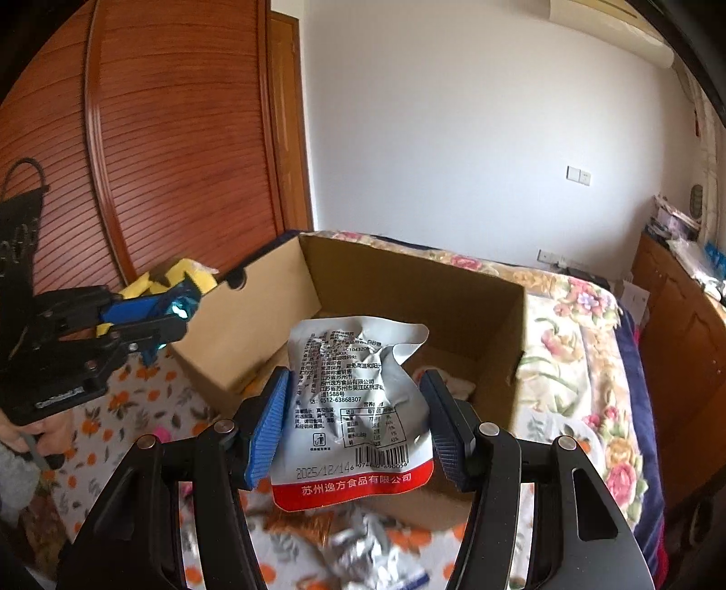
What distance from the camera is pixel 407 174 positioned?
174.5 centimetres

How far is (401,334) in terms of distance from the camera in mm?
120

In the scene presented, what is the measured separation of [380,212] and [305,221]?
629 millimetres

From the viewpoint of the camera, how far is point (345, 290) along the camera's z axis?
39.0cm

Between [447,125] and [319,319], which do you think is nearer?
[319,319]

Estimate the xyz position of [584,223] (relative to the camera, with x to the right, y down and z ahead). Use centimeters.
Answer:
(146.8, -49.9, 129.6)

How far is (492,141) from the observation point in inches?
53.50

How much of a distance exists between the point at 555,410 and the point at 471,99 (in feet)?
5.514

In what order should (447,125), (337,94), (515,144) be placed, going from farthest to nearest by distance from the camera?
(337,94) → (447,125) → (515,144)

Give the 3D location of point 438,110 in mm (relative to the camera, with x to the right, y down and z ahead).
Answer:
(513, -1192, 1397)

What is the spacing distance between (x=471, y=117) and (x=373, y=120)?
0.666 metres

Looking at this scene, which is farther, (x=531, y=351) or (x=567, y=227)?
(x=567, y=227)

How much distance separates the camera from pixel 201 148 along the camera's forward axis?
0.715 meters

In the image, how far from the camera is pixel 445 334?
1.114 feet

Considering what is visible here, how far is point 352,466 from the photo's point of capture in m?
0.087

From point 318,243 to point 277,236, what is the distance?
87.8 centimetres

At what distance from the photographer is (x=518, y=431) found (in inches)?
9.67

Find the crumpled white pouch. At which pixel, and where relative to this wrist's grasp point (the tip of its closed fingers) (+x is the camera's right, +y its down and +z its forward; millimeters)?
[350, 390], offset (-3, -3, -30)
